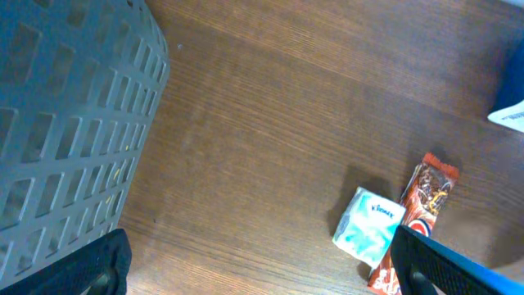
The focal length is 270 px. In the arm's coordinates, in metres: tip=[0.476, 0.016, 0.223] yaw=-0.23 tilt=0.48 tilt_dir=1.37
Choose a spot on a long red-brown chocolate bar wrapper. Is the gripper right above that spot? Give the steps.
Long red-brown chocolate bar wrapper: pixel (435, 175)
Going straight down, the gripper lands at: (263, 179)
Error right in the picture ≈ 0.195 m
Error up in the picture ≈ 0.010 m
Picture right, in the arm's axes = (cos(yaw), sin(yaw)) = (cos(-0.23), sin(-0.23)) = (0.974, -0.228)
Picture up, in the arm's axes = (-sin(yaw), cos(yaw)) = (0.228, 0.974)
Move = error right × picture right + error up × picture up = 0.195 × (0.974, -0.228) + 0.010 × (0.228, 0.974) = (0.192, -0.035) m
Target = tip + move = (0.476, 0.016) + (0.192, -0.035) = (0.668, -0.019) m
Length of the move = √(0.192² + (-0.035)²) = 0.195 m
Lined up (within 0.02 m)? 0.195 ≥ 0.02, so no
